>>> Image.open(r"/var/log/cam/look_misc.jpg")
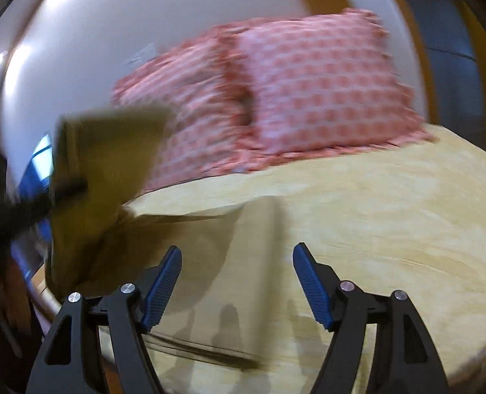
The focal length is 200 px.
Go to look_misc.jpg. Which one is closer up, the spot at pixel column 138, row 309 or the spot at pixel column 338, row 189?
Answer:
The spot at pixel column 138, row 309
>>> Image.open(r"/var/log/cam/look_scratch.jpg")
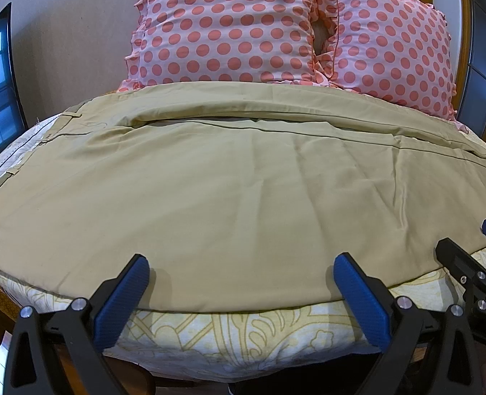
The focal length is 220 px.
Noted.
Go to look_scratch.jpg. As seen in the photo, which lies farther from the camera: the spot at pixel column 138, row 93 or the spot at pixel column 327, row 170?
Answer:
The spot at pixel column 138, row 93
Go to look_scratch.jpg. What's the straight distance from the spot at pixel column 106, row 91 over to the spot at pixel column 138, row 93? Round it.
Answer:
0.30 meters
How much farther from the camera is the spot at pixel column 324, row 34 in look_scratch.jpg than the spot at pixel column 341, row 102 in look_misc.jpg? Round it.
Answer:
0.09 meters
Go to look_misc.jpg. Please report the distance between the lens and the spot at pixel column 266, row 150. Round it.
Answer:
0.51 meters
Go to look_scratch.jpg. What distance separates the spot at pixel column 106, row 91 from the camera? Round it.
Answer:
0.58 meters
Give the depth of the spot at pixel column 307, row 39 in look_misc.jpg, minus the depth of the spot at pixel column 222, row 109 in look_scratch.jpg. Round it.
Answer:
0.09 meters
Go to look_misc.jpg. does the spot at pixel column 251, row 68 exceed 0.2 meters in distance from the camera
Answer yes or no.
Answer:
Yes
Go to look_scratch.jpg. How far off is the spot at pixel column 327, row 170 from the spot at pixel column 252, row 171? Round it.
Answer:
0.07 meters
